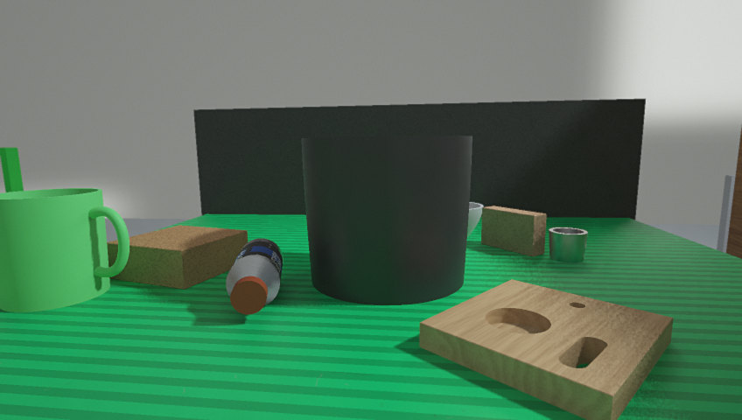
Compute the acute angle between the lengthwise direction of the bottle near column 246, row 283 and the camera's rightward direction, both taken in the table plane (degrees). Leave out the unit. 80
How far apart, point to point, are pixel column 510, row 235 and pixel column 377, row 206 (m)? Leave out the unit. 0.284
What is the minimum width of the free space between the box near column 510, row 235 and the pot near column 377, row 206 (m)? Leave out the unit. 0.119
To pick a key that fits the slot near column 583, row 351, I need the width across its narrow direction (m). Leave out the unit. 0.017
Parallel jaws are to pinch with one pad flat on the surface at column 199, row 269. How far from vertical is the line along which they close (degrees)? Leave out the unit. 90
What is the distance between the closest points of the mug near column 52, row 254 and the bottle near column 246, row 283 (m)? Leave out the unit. 0.105
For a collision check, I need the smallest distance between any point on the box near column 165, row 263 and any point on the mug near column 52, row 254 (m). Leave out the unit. 0.008
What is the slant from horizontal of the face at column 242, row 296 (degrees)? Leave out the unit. 90
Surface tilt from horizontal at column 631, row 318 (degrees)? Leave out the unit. 0
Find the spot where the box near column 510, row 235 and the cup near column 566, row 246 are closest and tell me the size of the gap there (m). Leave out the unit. 0.008
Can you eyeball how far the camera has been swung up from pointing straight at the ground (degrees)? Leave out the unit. 81
